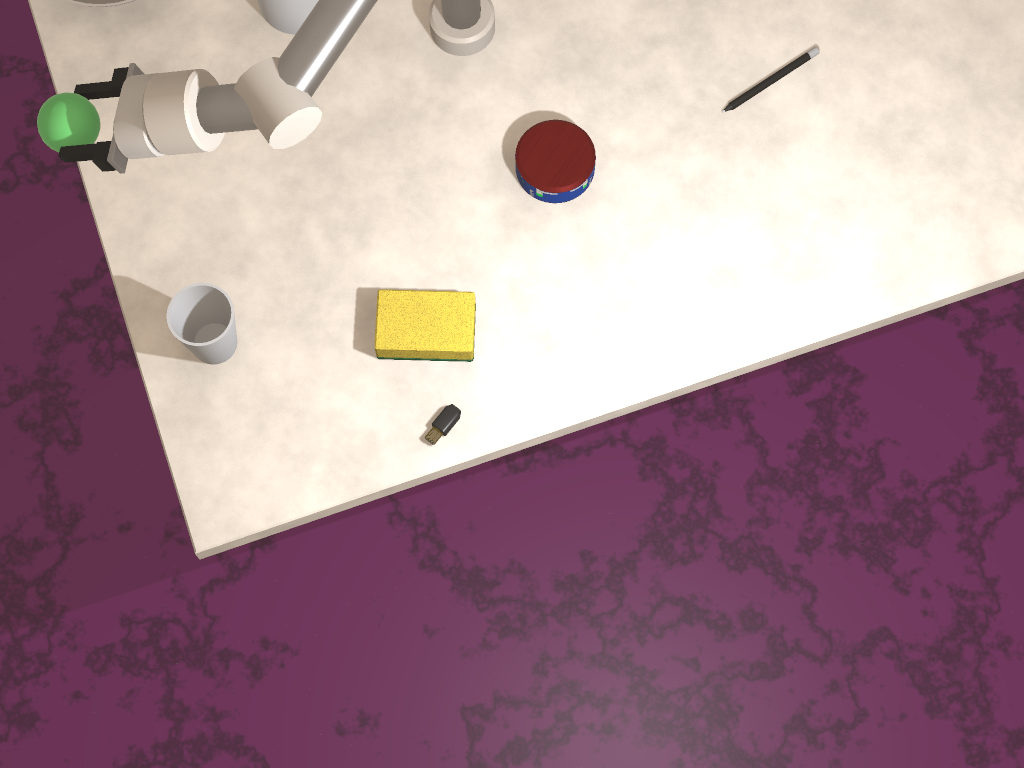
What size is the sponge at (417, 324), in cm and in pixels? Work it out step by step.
True size ≈ 10.0 cm
Opposite edges: (376, 324), (474, 326)
Apparent size = √((474 - 376)² + (326 - 324)²) = 98 px
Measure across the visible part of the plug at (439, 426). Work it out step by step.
True size ≈ 4.5 cm
Opposite edges: (428, 441), (456, 407)
Apparent size = √((456 - 428)² + (441 - 407)²) = 44 px
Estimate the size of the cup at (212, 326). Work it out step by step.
True size ≈ 8.4 cm
Opposite edges: (178, 292), (235, 349)
Apparent size = √((235 - 178)² + (349 - 292)²) = 81 px
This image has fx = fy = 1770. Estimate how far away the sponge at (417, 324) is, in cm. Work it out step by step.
Distance from the camera = focal length · true size / apparent size = 1770 · 10.0 / 98 = 180.6 cm
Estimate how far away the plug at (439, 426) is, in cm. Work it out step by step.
Distance from the camera = focal length · true size / apparent size = 1770 · 4.5 / 44 = 181.0 cm
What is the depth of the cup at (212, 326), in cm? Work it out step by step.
Distance from the camera = focal length · true size / apparent size = 1770 · 8.4 / 81 = 183.6 cm
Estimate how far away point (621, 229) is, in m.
1.870
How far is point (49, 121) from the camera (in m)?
1.607
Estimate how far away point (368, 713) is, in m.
2.486
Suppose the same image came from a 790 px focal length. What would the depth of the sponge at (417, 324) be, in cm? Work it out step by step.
Distance from the camera = focal length · true size / apparent size = 790 · 10.0 / 98 = 80.6 cm
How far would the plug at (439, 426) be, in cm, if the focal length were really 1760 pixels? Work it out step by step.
Distance from the camera = focal length · true size / apparent size = 1760 · 4.5 / 44 = 180.0 cm
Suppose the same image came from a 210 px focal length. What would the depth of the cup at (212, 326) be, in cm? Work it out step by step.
Distance from the camera = focal length · true size / apparent size = 210 · 8.4 / 81 = 21.8 cm
